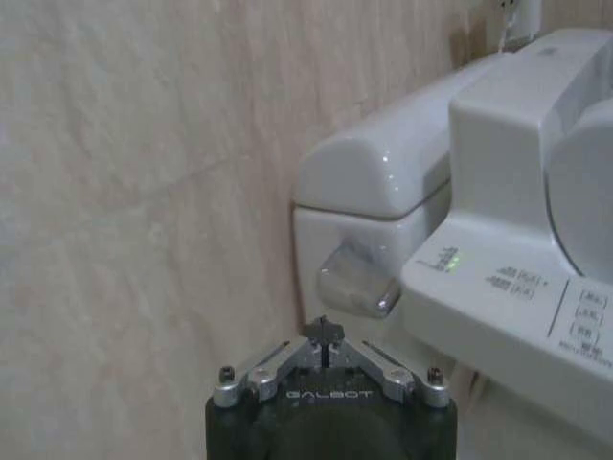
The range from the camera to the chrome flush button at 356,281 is 301 mm.
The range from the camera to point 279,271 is 388 mm.
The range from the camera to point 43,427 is 234 mm.
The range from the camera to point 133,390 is 273 mm.
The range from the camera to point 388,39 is 548 mm.
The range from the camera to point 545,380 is 171 mm.
